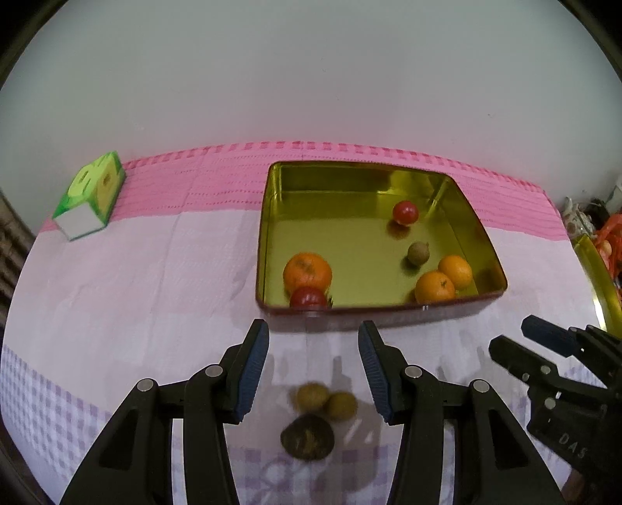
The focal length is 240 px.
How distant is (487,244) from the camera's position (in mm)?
208

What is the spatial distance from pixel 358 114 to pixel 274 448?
0.43m

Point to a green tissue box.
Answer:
[91, 194]

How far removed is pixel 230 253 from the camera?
0.24 meters

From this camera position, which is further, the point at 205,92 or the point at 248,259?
the point at 205,92

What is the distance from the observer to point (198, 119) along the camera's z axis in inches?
12.01

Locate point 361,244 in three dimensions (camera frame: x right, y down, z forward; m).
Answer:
(0.052, -0.019, 0.254)

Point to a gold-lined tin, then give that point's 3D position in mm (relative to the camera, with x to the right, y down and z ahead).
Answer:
[350,316], at (27, 39, 170)

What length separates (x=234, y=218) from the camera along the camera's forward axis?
0.27 metres

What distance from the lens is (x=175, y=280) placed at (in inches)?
8.58

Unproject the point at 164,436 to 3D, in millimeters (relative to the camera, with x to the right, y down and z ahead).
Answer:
(-48, 56, 51)

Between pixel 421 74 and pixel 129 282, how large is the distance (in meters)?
0.48

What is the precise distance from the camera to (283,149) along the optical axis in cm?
34.2

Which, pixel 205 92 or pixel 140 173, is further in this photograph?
pixel 140 173

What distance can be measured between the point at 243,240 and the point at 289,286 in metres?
0.09

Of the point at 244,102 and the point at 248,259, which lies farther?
the point at 244,102

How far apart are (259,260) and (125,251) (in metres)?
0.20

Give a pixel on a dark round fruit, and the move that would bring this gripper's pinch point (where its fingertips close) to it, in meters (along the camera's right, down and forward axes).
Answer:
[307, 437], offset (-0.003, 0.084, 0.001)

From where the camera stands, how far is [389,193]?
299 mm

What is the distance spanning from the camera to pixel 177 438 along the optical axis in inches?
5.37
